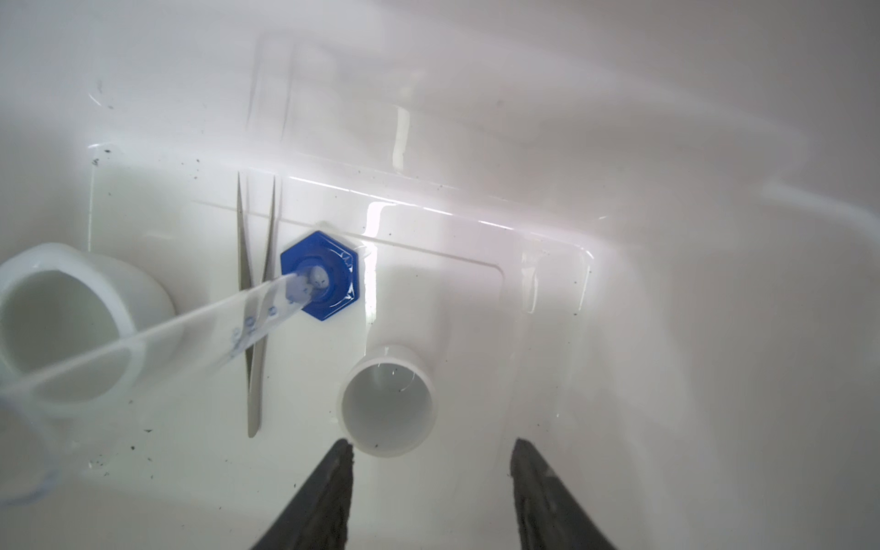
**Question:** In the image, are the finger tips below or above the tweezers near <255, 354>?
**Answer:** In the image, the finger tips are below the tweezers near <255, 354>.

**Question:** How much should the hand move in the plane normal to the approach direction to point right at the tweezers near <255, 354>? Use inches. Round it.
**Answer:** It's 4in left and 1in down.

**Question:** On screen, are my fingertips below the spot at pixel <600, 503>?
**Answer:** No.

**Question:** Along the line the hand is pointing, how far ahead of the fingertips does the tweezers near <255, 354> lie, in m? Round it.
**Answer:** 0.08m along the approach axis.

